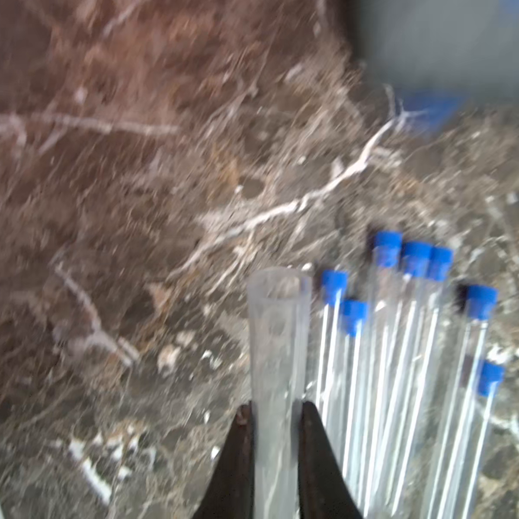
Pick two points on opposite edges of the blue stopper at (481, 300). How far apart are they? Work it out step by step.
Actual size ≈ 2.1 cm
Edge pixels: (478, 319), (484, 285)
Size in the image = sqrt((484 - 478)^2 + (319 - 285)^2) = 35 px
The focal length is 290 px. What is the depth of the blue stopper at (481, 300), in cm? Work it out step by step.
Distance from the camera = focal length * actual size / size in the image = 290 * 2.1 / 35 = 17.4 cm
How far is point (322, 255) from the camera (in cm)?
19.3
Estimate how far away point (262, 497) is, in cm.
10.5
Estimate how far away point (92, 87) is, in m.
0.184
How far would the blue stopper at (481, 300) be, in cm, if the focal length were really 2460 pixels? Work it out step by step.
Distance from the camera = focal length * actual size / size in the image = 2460 * 2.1 / 35 = 147.6 cm
